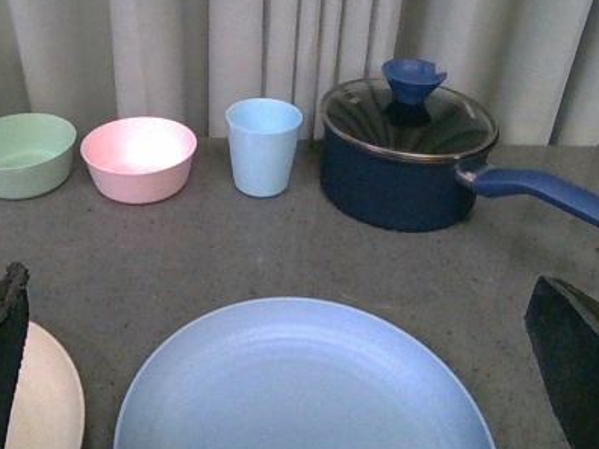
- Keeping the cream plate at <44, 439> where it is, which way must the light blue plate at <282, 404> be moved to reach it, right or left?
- left
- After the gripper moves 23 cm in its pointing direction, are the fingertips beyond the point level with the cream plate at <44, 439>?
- yes
